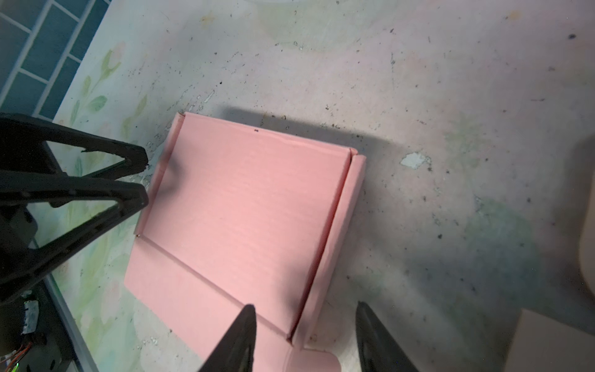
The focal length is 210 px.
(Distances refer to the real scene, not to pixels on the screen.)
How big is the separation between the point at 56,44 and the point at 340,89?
570 mm

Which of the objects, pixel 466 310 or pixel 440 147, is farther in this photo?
pixel 440 147

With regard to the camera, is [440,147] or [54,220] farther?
[54,220]

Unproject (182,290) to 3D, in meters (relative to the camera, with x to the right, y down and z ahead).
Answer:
(-0.081, 0.061, 0.141)

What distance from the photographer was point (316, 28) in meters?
0.19

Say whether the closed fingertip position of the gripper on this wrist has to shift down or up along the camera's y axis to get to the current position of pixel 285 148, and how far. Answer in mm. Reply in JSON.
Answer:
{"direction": "up", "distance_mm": 77}

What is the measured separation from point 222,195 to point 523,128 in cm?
18.9

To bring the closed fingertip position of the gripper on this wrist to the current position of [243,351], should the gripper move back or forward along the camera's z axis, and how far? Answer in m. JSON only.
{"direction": "back", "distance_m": 0.020}

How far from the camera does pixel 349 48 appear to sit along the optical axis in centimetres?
17.6

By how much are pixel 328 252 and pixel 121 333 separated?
249mm

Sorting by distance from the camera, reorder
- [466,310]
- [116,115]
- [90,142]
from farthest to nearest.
[116,115] > [90,142] > [466,310]

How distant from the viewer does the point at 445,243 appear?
0.415 feet

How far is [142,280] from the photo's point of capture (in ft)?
0.52

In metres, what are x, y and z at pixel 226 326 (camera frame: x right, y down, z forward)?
(-0.045, 0.073, 0.124)

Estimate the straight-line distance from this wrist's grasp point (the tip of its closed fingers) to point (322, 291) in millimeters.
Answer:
22

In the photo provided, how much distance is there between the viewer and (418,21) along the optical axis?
0.16 metres

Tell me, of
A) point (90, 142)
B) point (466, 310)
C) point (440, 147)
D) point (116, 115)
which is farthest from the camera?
point (116, 115)

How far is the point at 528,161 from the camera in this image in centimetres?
11.9

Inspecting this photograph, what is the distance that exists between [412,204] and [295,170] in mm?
79

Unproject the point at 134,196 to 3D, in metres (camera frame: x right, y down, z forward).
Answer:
(-0.109, 0.001, 0.136)

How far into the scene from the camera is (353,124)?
16.3cm

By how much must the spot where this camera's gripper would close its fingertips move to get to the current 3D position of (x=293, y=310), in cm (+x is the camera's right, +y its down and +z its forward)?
(-0.4, 0.7, 1.7)

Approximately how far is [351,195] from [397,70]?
0.11 metres

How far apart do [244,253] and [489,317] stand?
14.0cm

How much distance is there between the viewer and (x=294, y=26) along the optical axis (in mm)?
204

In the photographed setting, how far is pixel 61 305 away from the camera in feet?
0.86

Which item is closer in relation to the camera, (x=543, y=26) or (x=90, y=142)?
(x=543, y=26)
